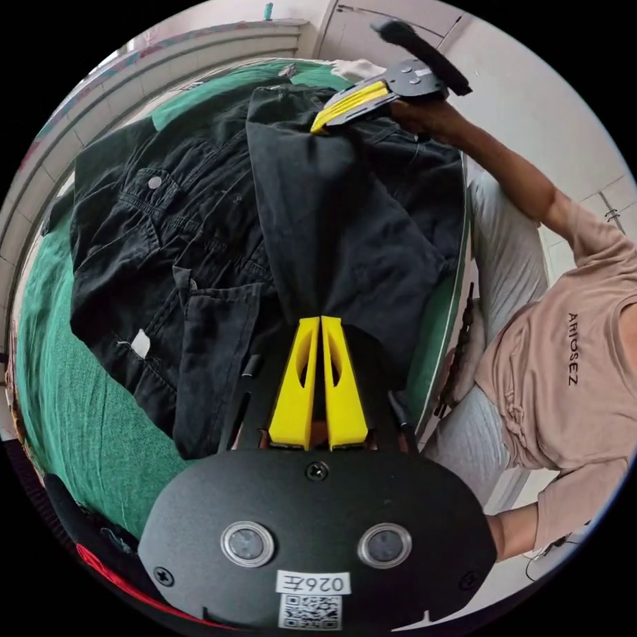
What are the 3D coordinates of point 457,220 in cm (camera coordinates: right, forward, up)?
(21.7, 23.3, 15.6)

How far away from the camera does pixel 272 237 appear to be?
0.543 feet

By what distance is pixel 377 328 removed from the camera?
0.560ft

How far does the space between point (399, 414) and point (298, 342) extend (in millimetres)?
60

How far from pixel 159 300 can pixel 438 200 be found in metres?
0.39

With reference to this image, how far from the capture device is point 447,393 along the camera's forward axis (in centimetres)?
35.0

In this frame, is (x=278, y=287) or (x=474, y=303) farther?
(x=474, y=303)

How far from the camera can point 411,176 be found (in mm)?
234

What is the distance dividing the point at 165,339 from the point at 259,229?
0.14 m

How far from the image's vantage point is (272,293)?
0.17m

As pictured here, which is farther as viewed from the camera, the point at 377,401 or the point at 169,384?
the point at 169,384

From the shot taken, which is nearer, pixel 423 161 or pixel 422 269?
pixel 422 269

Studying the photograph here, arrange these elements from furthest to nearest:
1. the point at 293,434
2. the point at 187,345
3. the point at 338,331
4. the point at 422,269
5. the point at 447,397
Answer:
the point at 447,397 > the point at 422,269 > the point at 187,345 > the point at 338,331 > the point at 293,434

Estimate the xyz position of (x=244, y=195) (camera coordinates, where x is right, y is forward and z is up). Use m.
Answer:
(-0.083, 0.183, 0.138)

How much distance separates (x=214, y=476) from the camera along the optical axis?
0.04 meters

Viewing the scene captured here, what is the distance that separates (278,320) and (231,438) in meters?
0.11

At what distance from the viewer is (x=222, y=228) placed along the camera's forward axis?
174mm

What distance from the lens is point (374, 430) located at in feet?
0.20

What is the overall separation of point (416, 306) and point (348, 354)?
124 millimetres

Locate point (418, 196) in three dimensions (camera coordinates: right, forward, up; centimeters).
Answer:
(14.6, 23.0, 18.2)

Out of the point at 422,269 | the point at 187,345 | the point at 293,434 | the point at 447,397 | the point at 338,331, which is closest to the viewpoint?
the point at 293,434

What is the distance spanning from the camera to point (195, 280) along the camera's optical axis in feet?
0.52
